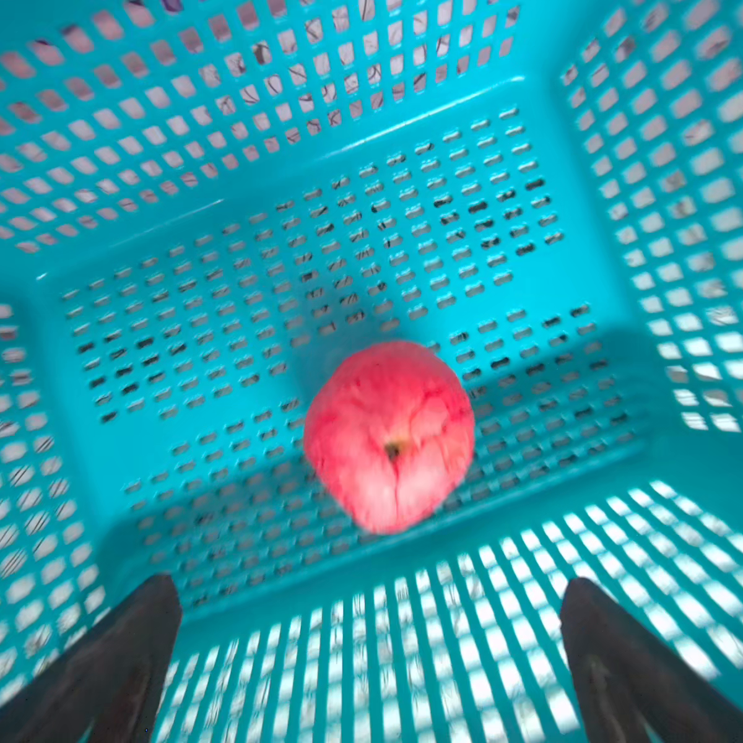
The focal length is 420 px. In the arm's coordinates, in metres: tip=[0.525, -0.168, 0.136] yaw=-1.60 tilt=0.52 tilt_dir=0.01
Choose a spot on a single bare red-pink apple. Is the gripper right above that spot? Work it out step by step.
Single bare red-pink apple: at (389, 437)
Spot straight below the gripper: (375, 522)
Error right in the picture ≈ 0.005 m
Error up in the picture ≈ 0.029 m
Picture right, in the arm's axes = (cos(yaw), sin(yaw)) = (cos(-1.60), sin(-1.60)) = (-0.029, -1.000)
Picture up, in the arm's axes = (-sin(yaw), cos(yaw)) = (1.000, -0.029)
Move = error right * picture right + error up * picture up = 0.005 * (-0.029, -1.000) + 0.029 * (1.000, -0.029) = (0.029, -0.006) m
Goal = tip + move = (0.525, -0.168) + (0.029, -0.006) = (0.554, -0.174) m
Length of the move = sqrt(0.029^2 + (-0.006)^2) = 0.030 m
Lined up (within 0.02 m)? 0.030 >= 0.02, so no
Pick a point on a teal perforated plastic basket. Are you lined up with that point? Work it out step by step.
Teal perforated plastic basket: at (728, 256)
Spot straight below the gripper: (375, 522)
Error right in the picture ≈ 0.129 m
Error up in the picture ≈ 0.090 m
Picture right, in the arm's axes = (cos(yaw), sin(yaw)) = (cos(-1.60), sin(-1.60)) = (-0.029, -1.000)
Picture up, in the arm's axes = (-sin(yaw), cos(yaw)) = (1.000, -0.029)
Move = error right * picture right + error up * picture up = 0.129 * (-0.029, -1.000) + 0.090 * (1.000, -0.029) = (0.086, -0.132) m
Goal = tip + move = (0.525, -0.168) + (0.086, -0.132) = (0.611, -0.300) m
Length of the move = sqrt(0.086^2 + (-0.132)^2) = 0.158 m
Lined up (within 0.02 m)? 0.158 >= 0.02, so no
